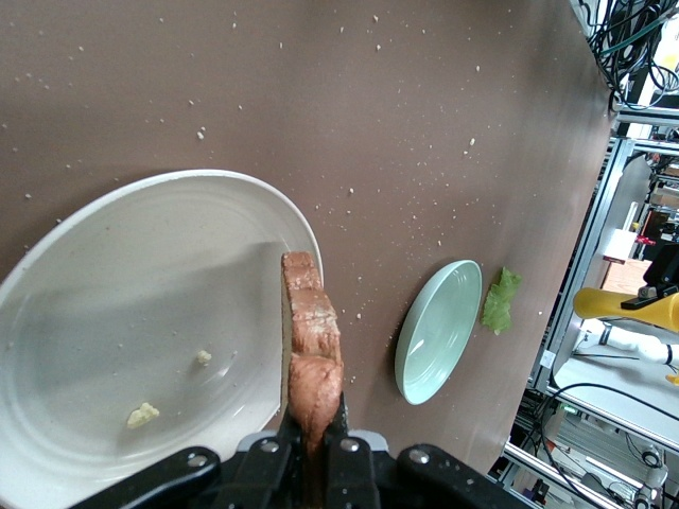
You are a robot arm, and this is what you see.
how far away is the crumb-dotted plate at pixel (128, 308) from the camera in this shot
About 203 mm.
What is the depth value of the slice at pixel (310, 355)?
About 148 mm.
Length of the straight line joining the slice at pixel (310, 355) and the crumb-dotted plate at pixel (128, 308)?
About 110 mm.
